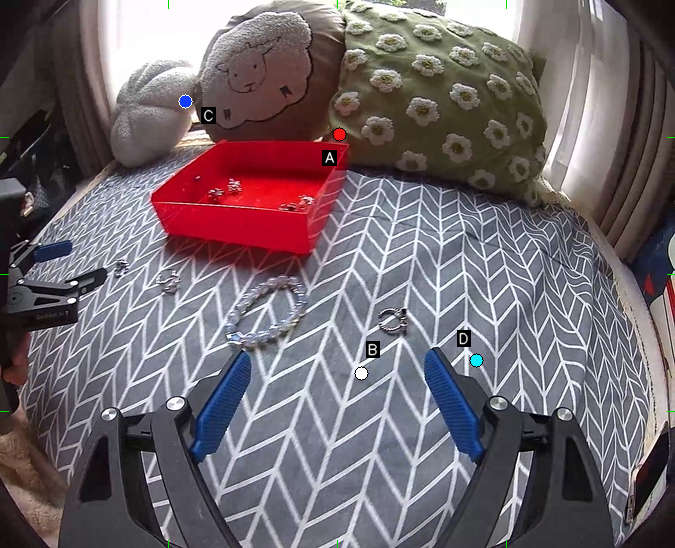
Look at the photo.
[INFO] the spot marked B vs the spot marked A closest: The spot marked B
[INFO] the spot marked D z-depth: 176 mm
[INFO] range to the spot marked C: 410 mm
